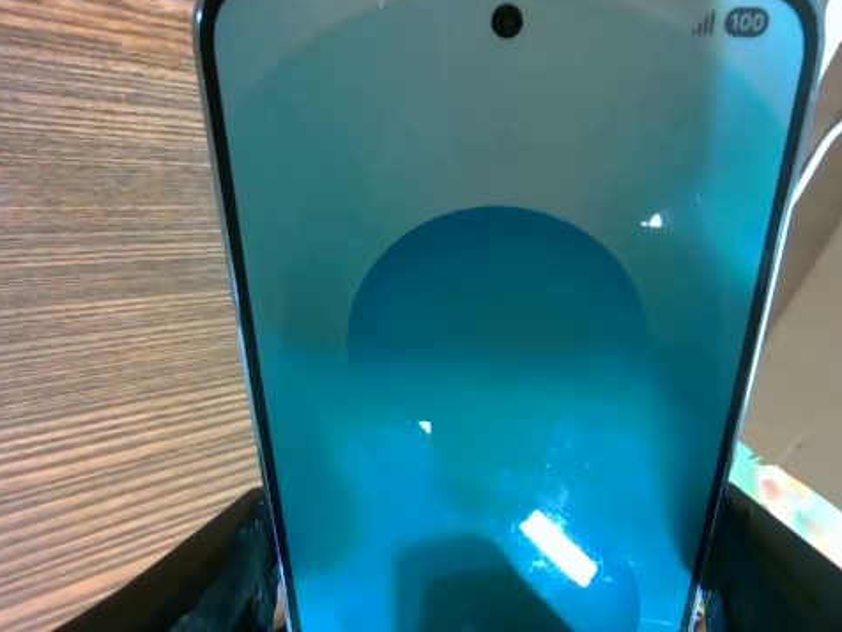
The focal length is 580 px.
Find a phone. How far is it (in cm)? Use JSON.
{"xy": [508, 156], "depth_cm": 7.2}
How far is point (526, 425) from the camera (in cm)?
8.6
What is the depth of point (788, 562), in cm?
7.1
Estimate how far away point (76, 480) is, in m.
0.21
